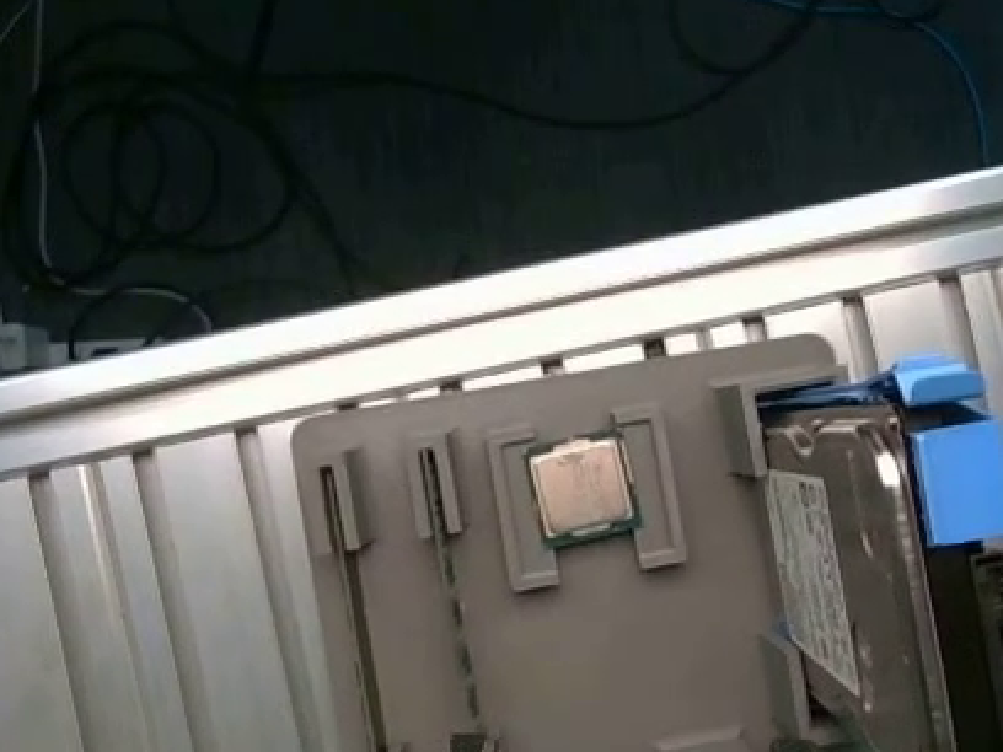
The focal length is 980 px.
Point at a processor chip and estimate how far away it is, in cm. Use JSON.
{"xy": [583, 495], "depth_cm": 35.3}
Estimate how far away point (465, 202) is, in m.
1.21
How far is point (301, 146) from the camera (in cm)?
120.4
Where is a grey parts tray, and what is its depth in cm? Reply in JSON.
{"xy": [601, 650], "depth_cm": 36.2}
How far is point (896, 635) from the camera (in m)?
0.23
